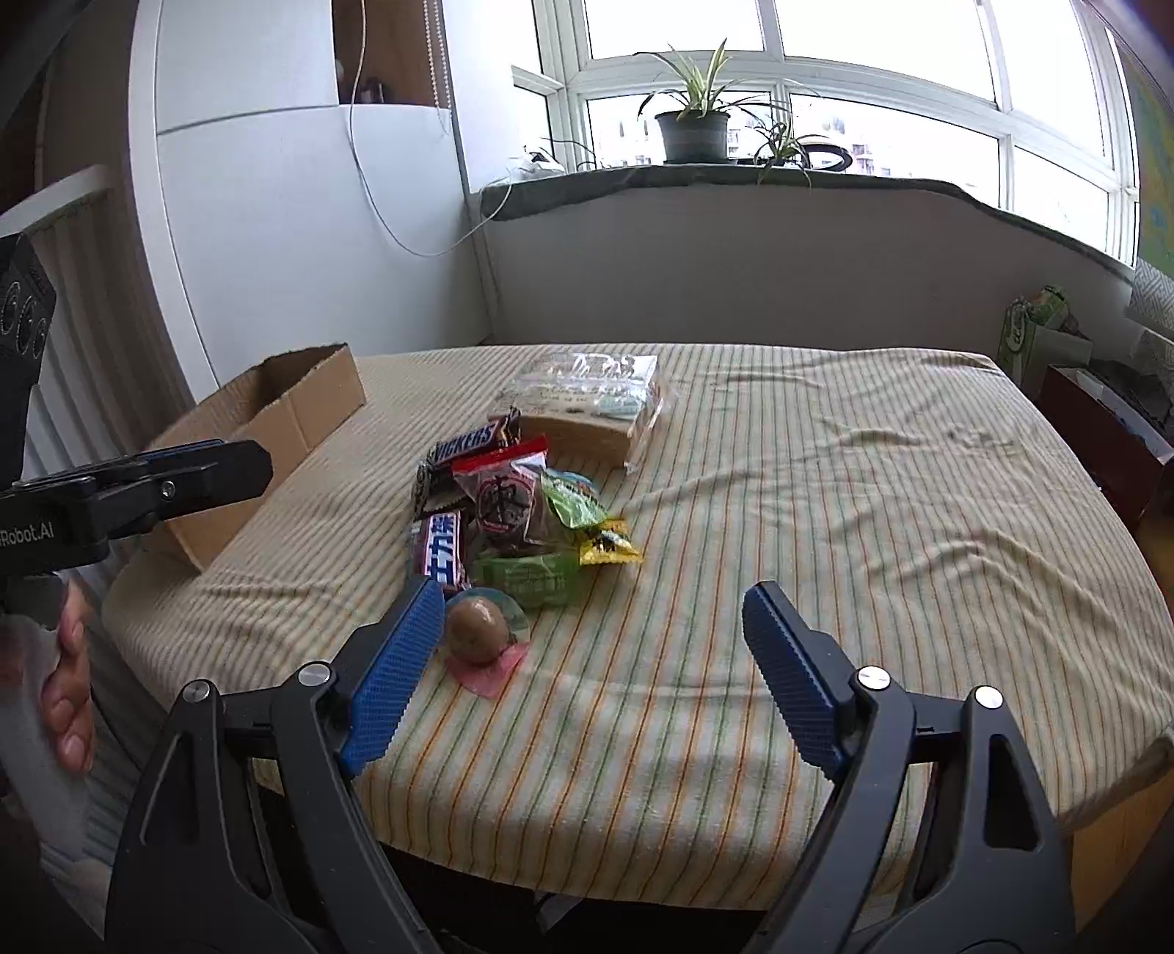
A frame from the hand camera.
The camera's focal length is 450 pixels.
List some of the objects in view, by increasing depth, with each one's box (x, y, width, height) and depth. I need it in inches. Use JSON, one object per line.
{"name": "brown packaged egg", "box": [444, 596, 67, 70], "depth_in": 6.5}
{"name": "green snack packet", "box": [473, 550, 106, 58], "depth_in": 7.5}
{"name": "yellow candy packet", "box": [579, 518, 64, 48], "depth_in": 8.1}
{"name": "red snack packet", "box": [452, 437, 95, 108], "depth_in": 8.6}
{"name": "green snack packet", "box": [542, 468, 66, 62], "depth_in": 8.7}
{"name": "clear plastic bread package", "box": [489, 352, 178, 121], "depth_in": 10.6}
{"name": "brown cardboard box", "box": [150, 344, 215, 226], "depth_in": 12.0}
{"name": "potted green plant", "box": [637, 40, 164, 124], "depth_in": 25.5}

